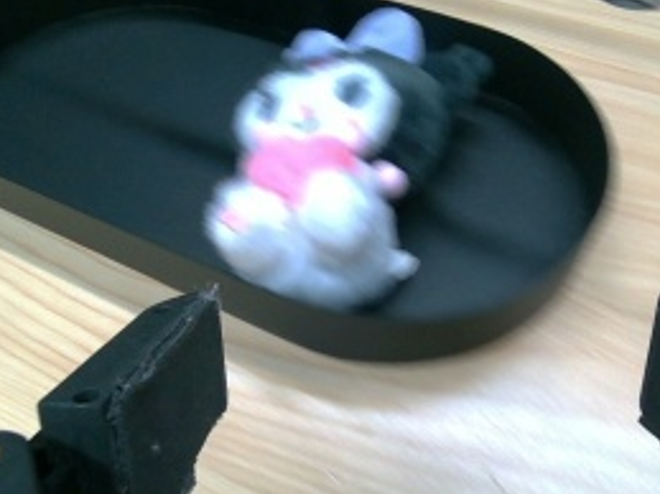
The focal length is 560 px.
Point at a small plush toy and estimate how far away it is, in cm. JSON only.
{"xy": [342, 120], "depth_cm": 17.4}
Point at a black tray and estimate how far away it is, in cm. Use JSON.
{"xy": [70, 95], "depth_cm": 25.5}
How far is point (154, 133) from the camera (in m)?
0.240
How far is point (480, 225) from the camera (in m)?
0.213
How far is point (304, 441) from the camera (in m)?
0.167
